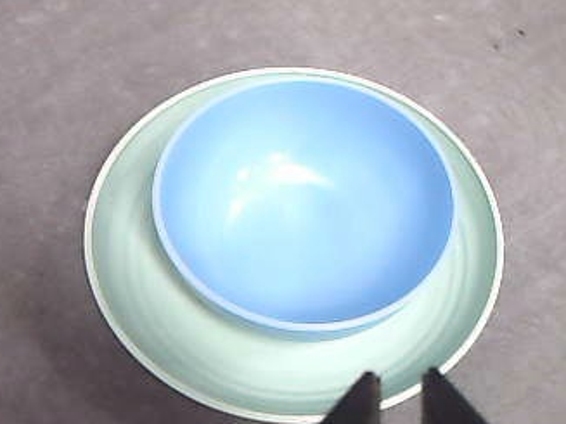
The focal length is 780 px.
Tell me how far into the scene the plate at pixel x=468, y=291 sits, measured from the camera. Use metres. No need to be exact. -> 0.38
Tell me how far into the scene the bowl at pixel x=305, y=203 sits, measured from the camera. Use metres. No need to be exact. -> 0.41
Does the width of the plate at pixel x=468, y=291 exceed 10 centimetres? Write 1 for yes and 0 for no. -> 1
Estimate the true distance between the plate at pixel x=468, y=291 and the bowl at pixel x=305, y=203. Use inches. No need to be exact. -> 4
